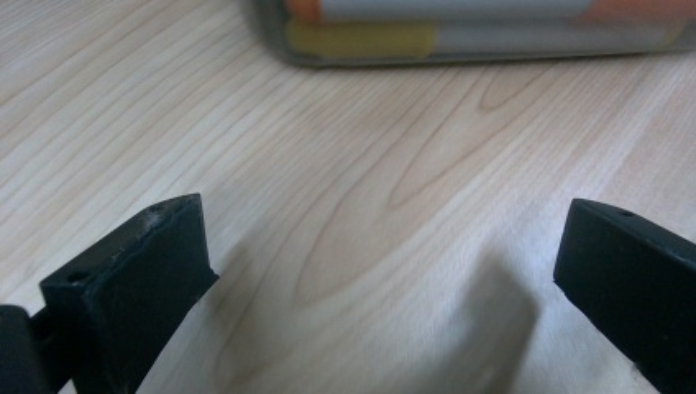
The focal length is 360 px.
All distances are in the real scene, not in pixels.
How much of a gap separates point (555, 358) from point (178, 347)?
104mm

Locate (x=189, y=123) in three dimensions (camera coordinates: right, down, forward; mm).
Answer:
(-54, -25, 121)

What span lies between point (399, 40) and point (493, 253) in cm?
7.5

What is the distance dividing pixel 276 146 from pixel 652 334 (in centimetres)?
10.5

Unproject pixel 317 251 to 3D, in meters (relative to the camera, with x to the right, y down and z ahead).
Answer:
(-0.009, 0.016, 0.107)

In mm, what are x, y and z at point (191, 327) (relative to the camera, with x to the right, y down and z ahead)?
(-43, 36, 98)

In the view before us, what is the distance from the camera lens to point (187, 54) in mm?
131

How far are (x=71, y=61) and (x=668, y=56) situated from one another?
228 millimetres

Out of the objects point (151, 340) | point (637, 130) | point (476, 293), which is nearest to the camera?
point (151, 340)

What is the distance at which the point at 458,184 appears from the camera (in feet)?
0.384

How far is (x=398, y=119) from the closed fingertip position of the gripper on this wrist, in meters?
0.038

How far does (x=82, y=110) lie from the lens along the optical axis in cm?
12.1

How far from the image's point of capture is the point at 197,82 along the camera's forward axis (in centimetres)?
12.7

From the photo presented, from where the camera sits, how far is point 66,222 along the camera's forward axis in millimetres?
106

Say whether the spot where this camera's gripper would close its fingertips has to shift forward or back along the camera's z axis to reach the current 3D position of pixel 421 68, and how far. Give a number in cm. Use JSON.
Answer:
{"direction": "forward", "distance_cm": 2.1}

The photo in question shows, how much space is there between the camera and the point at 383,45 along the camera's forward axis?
0.394 feet

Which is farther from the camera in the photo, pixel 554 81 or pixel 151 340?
pixel 554 81

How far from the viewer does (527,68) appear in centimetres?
13.7

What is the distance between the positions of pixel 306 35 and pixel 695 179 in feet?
0.459

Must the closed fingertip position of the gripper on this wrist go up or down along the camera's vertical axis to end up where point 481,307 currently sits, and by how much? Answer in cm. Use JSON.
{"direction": "down", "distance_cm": 2.4}

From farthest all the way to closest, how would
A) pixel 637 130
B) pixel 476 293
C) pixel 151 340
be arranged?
pixel 637 130
pixel 476 293
pixel 151 340

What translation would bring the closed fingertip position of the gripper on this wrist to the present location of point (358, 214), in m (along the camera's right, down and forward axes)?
(-0.006, -0.002, -0.002)

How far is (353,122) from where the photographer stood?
0.124m

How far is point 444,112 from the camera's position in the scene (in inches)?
5.02

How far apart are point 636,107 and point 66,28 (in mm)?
216

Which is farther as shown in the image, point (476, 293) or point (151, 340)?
point (476, 293)
